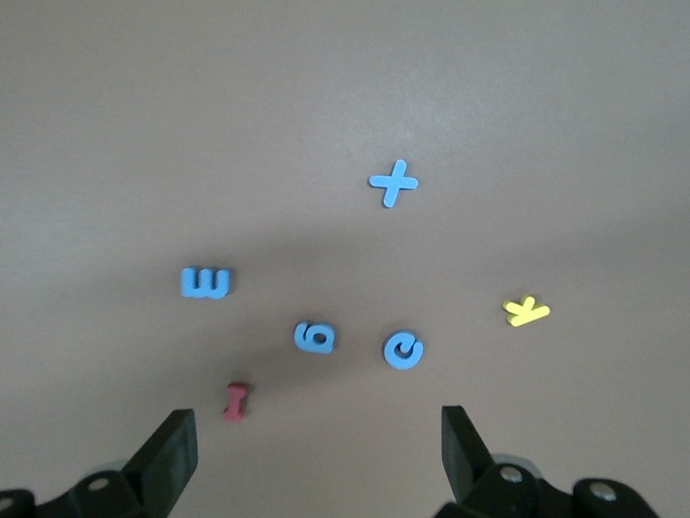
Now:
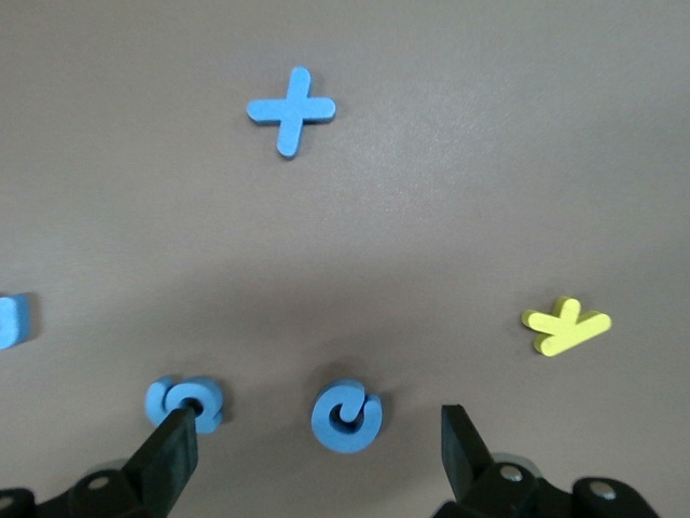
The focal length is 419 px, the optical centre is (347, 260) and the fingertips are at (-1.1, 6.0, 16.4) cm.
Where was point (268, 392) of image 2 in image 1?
[361, 333]
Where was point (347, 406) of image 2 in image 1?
[404, 344]
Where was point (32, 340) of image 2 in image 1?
[232, 293]
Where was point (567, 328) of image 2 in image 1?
[526, 312]
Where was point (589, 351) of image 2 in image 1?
[536, 325]
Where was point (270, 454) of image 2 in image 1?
[358, 367]
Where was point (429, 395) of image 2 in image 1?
[447, 342]
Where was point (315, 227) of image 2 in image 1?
[398, 246]
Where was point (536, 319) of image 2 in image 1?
[510, 306]
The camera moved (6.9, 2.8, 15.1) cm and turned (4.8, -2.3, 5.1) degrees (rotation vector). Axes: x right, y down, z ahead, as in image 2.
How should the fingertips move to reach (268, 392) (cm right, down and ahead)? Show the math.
Same point in image 1: (361, 333)
Lens distortion: small
Corrected for the turn = (361, 333) rotated by (-4.8, 2.3, -5.1) degrees = (386, 368)
Disparity in x = 386 − 268 = 118 px
Pixels from centre = 386 − 347 = 39 px
Depth = (focal length × move right − pixels from centre × move ahead) / disparity = (419 × 6.9 − 39 × 15.1) / 118 = (2891.1 − 588.9) / 118 = 2302.2 / 118 = 19.5 cm
Right of the camera = (x − centre x) × depth / focal length = (268 − 347) × 19.5 / 419 = -3.7 cm
Down from the camera = (y − centre y) × depth / focal length = (392 − 260) × 19.5 / 419 = 6.1 cm
From the fingertips = (right, down, depth) − fingertips = (-3.7, 6.1, 19.5) − (-1.1, 6.0, 16.4) = (-2.6, 0.1, 3.1) cm
Is that point where the fingertips would close? no
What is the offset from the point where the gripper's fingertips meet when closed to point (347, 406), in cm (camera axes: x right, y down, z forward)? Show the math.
Same point in image 1: (404, 344)
Lens distortion: small
Corrected for the turn = (404, 344) rotated by (-4.8, 2.3, -5.1) degrees = (432, 376)
Disparity in x = 432 − 347 = 85 px
Pixels from centre = 432 − 347 = 85 px
Depth = (focal length × move right − pixels from centre × move ahead) / disparity = (419 × 6.9 − 85 × 15.1) / 85 = (2891.1 − 1283.5) / 85 = 1607.6 / 85 = 18.9 cm
Right of the camera = (x − centre x) × depth / focal length = (347 − 347) × 18.9 / 419 = 0.0 cm
Down from the camera = (y − centre y) × depth / focal length = (406 − 260) × 18.9 / 419 = 6.6 cm
From the fingertips = (right, down, depth) − fingertips = (0.0, 6.6, 18.9) − (-1.1, 6.0, 16.4) = (1.1, 0.6, 2.5) cm
Is that point where the fingertips would close? no
